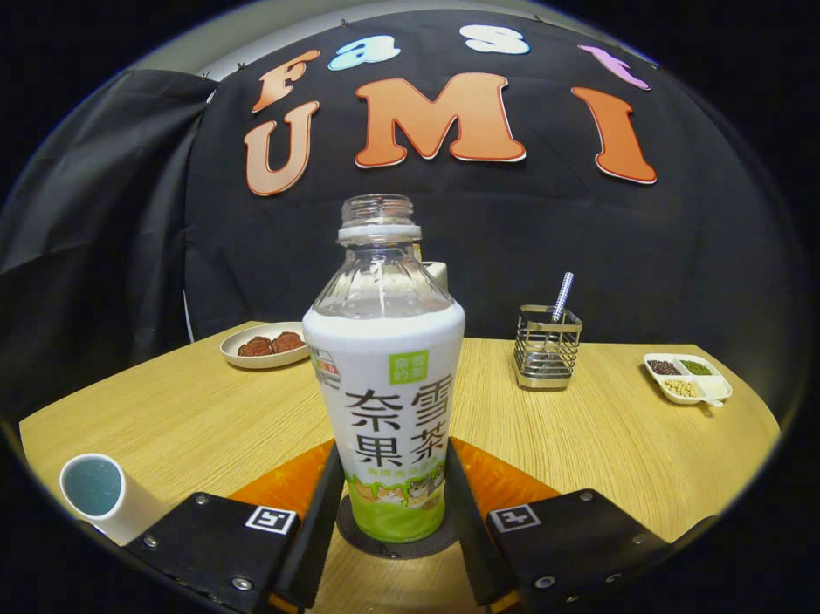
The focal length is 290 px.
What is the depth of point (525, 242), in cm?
44.4
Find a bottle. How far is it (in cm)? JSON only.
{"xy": [385, 319], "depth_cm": 8.0}
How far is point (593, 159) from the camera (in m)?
0.334
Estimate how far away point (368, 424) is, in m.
0.092
